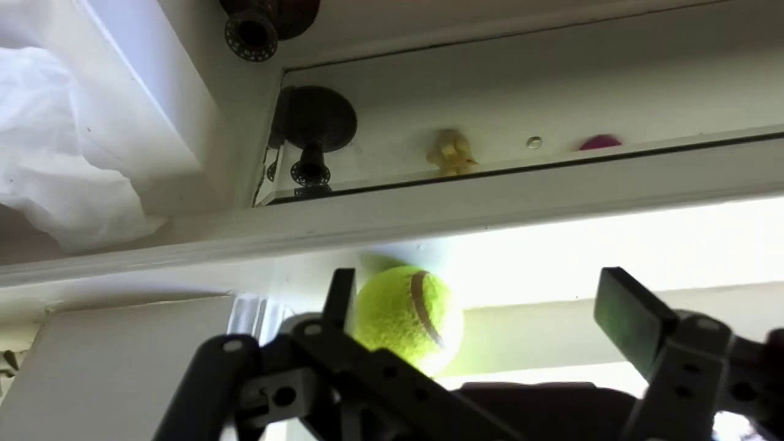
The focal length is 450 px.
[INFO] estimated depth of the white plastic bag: 254 millimeters.
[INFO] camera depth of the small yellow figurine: 527 millimeters.
